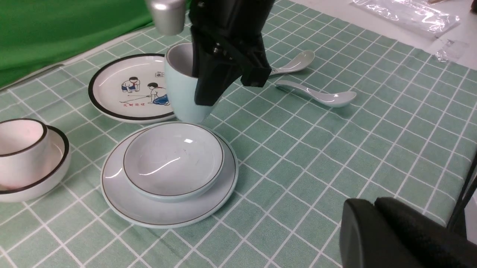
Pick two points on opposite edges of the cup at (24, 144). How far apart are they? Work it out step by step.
Actual size: about 8.6 cm
Opposite edges: (24, 118), (24, 186)
Size in pixels = 186 - 118 = 68 px
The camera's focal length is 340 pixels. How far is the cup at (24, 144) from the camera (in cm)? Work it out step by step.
Depth = focal length * actual size / size in pixels = 340 * 8.6 / 68 = 43.0 cm
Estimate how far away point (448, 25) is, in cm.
83.6
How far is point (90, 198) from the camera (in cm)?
43.9
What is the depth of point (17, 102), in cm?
56.1
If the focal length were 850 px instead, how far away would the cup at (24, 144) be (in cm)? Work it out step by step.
Depth = focal length * actual size / size in pixels = 850 * 8.6 / 68 = 107.5 cm
